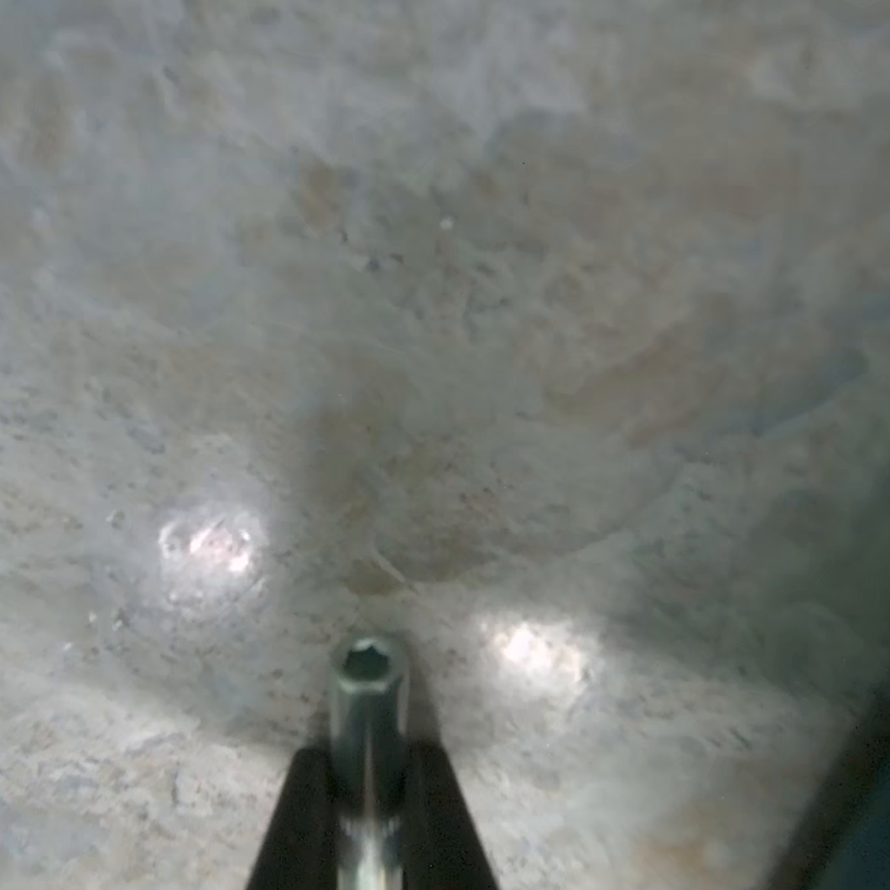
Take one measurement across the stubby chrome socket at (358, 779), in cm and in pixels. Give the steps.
Actual size ≈ 1.1 cm
Edge pixels: (334, 779), (402, 780)
Apparent size = sqrt((402 - 334)^2 + (780 - 779)^2) = 68 px
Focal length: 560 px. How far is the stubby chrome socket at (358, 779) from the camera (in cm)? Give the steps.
Distance = focal length * actual size / apparent size = 560 * 1.1 / 68 = 9.1 cm
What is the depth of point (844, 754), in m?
0.087
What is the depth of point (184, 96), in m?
0.064
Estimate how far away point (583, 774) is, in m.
0.093
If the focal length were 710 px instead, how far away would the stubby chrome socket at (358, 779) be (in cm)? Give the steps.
Distance = focal length * actual size / apparent size = 710 * 1.1 / 68 = 11.5 cm
